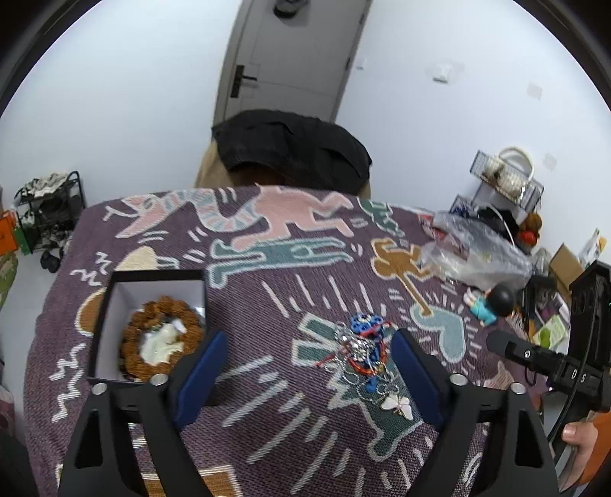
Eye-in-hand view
**Please tell me the depth of the spot at (352, 337) as seen from the camera. Report lengths in centimetres.**
25 cm.

**depth of the spot at (279, 88)
Report lengths in centimetres.**
123 cm.

**From where this photo was taken, how far away is the spot at (452, 326), in centimetres?**
31 cm.

**So how far away from us is the spot at (197, 138) in this picture, in centimetres?**
126 cm.

**depth check: the spot at (128, 224) vs the spot at (240, 350), which is farther**
The spot at (128, 224).

**Give an estimate of the distance between the spot at (352, 337) and the spot at (128, 224). Report lengths in centimetres.**
38 cm.

